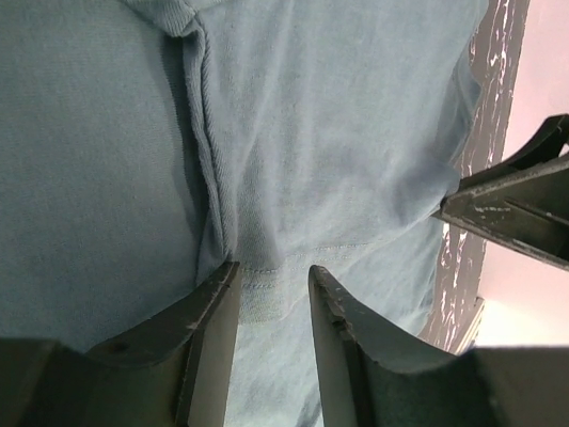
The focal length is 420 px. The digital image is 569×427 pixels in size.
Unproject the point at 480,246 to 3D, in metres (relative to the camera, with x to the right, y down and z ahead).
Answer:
(0.245, 0.041, 0.520)

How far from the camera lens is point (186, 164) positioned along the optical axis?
0.406ft

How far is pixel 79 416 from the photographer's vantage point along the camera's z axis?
0.044 m

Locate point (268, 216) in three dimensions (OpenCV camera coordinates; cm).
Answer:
(-0.6, 0.1, 15.3)

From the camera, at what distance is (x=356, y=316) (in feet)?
0.312

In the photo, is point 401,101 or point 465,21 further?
point 465,21

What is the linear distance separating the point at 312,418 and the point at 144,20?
8.94 inches

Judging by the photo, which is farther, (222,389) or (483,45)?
(483,45)

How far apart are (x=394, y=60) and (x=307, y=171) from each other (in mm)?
83

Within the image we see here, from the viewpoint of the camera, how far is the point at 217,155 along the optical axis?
0.413ft

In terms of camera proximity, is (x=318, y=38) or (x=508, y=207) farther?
(x=508, y=207)

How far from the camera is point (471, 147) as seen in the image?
0.372 meters

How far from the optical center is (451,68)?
0.876ft

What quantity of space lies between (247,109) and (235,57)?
0.016 meters

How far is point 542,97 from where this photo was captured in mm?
465

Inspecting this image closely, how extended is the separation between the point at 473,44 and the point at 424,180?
0.130 metres

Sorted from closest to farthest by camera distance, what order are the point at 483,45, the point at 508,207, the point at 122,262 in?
the point at 122,262 → the point at 508,207 → the point at 483,45

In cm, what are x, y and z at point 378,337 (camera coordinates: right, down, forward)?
(1.9, 2.5, 8.3)

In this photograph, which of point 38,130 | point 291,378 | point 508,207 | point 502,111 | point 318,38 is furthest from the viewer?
point 502,111

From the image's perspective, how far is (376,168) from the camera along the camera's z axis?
0.712 ft

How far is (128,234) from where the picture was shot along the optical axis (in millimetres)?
114

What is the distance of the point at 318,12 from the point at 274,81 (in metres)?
0.034

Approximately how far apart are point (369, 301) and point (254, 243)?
0.141m
